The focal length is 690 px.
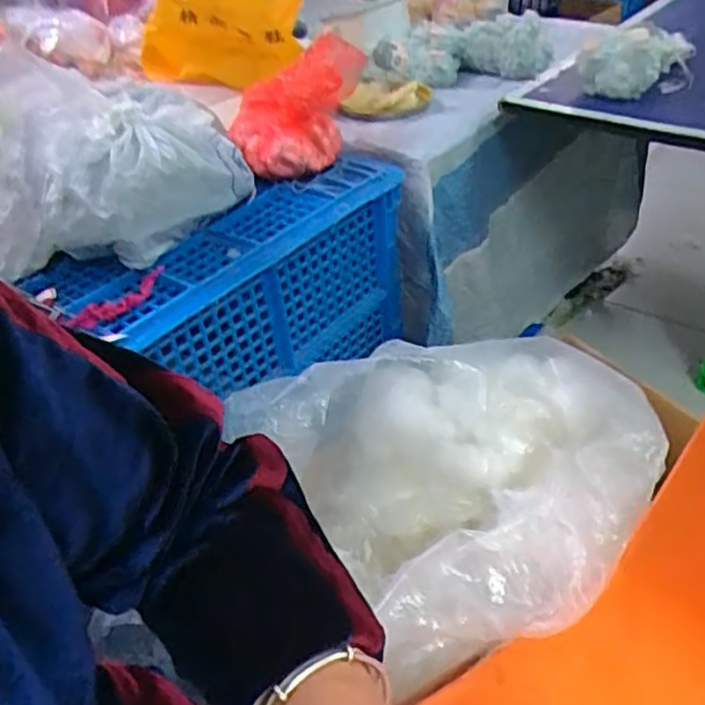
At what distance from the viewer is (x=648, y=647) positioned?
1.851 feet

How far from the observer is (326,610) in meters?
0.317

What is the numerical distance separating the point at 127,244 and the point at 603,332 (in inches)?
40.19

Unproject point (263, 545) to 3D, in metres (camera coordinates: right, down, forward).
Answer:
(-0.044, 0.096, 0.342)

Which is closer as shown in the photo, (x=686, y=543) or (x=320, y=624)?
(x=320, y=624)

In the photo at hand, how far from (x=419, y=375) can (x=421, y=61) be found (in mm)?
505

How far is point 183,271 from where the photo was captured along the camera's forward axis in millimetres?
678

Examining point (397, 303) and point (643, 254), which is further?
point (643, 254)

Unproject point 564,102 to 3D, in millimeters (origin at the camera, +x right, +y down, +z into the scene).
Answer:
(253, -298, 824)

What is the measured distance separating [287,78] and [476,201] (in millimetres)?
297

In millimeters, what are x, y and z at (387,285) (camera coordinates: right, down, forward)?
(43, -84, 859)

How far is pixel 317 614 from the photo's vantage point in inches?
12.48

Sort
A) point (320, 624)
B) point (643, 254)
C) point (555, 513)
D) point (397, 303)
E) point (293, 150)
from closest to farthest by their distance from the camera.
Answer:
point (320, 624)
point (555, 513)
point (293, 150)
point (397, 303)
point (643, 254)

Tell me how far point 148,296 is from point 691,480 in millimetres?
481

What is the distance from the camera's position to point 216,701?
0.349 metres

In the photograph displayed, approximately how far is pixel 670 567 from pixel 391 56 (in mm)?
760

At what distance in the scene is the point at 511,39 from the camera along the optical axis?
35.53 inches

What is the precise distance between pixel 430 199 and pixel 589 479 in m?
0.388

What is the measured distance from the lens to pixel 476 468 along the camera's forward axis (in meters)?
0.718

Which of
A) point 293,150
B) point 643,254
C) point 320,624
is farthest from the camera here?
point 643,254

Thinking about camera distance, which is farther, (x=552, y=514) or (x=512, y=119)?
(x=512, y=119)

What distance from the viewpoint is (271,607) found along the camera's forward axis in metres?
0.322

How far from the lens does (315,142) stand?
0.764m
